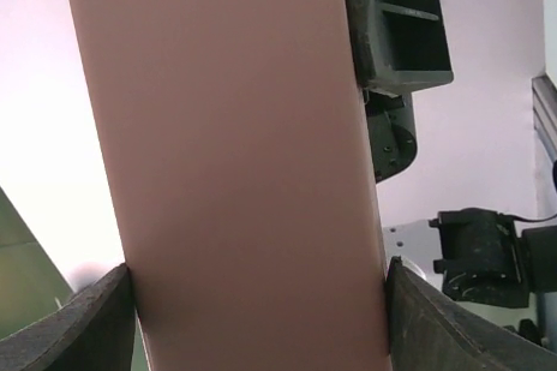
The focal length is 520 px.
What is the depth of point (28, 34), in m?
0.786
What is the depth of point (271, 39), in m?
0.118
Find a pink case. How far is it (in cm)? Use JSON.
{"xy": [208, 5], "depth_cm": 11.7}
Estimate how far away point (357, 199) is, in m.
0.124
